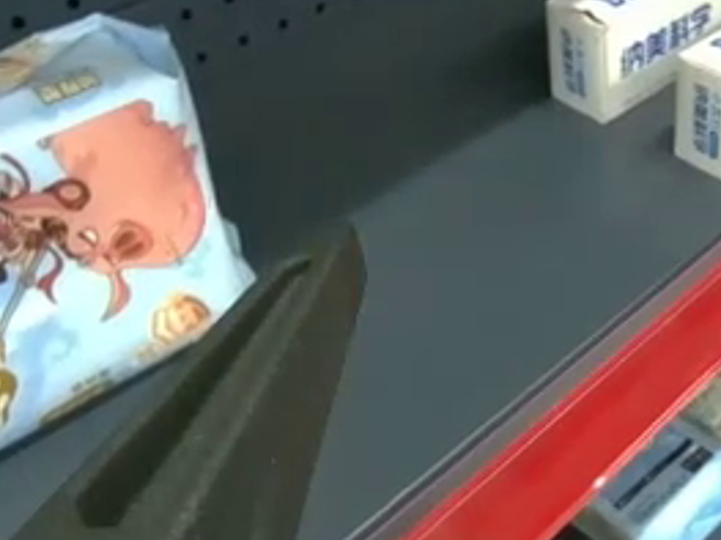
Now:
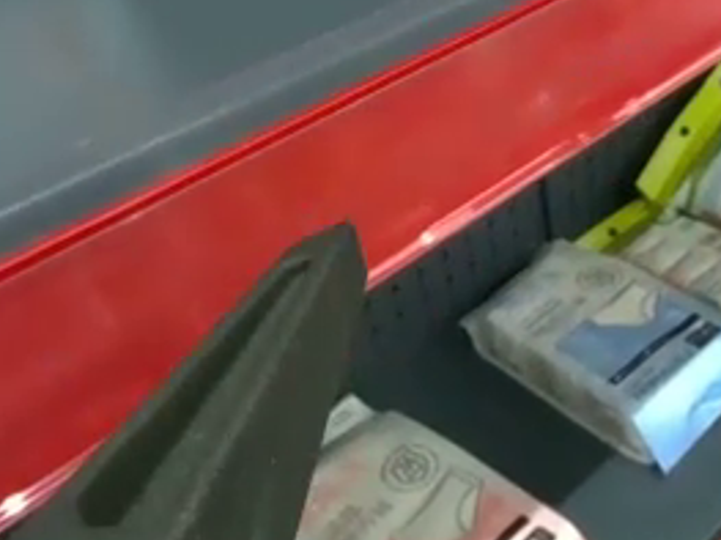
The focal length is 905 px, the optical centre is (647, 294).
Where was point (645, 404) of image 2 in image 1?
[646, 526]
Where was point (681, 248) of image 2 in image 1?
hidden
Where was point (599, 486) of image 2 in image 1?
out of view
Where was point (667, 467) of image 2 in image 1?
out of view
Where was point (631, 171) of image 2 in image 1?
hidden
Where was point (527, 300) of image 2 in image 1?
hidden
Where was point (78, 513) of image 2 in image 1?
on the gripper
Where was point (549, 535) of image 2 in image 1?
out of view
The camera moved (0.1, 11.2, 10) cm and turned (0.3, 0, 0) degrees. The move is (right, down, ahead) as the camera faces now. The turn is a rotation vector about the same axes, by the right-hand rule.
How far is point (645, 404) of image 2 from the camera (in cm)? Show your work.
In image 1: (646, 526)
Lens distortion: small
With the camera's turn undone = (646, 526) rotated by (-0.3, 0, 0) degrees = (646, 531)
Shift in y = 531 - 404 = 127 px
Pixels from centre = 531 - 294 = 237 px
Depth = (focal length · move down - pixels from centre · move ahead) / shift = (905 · 11.2 - 237 · 10) / 127 = (10136 - 2370) / 127 = 7766 / 127 = 61.1 cm
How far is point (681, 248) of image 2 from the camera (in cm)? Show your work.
In image 1: hidden, so can't triangulate
Depth ≈ 74.5 cm
